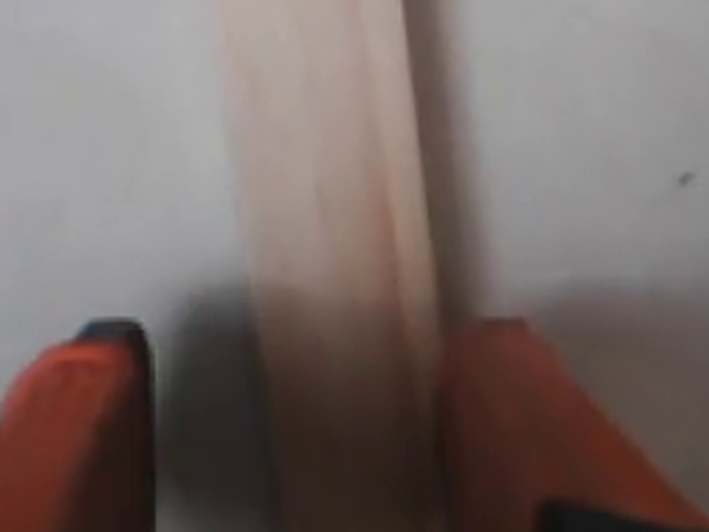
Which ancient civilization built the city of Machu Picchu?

Machu Picchu was built by the Inca.

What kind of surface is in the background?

It is a plain, light grey or whitish surface.

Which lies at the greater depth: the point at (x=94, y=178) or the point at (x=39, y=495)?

the point at (x=94, y=178)

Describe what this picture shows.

A blurry close-up shows a pale wooden strip running down the middle of a light, whitish surface, with the orange-red fingers of a gripper on either side of its lower part.

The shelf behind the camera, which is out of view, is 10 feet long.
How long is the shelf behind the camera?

The shelf is 10 feet long.

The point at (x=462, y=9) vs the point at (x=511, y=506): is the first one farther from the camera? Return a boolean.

true

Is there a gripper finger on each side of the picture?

Yes, there is a gripper finger on the left and another on the right.

